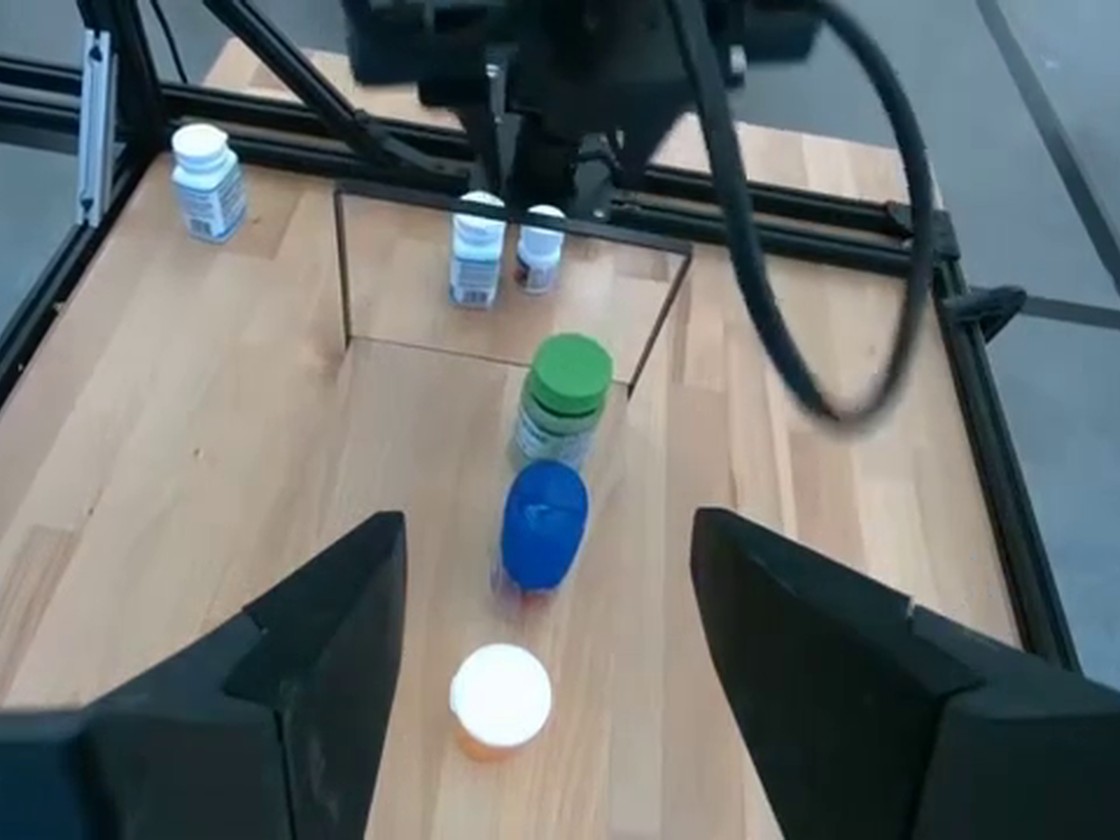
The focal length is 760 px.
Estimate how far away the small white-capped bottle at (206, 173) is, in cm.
59.0
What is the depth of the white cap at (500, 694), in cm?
34.2
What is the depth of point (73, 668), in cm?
44.0
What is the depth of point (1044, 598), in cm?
50.0
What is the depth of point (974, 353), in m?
0.620
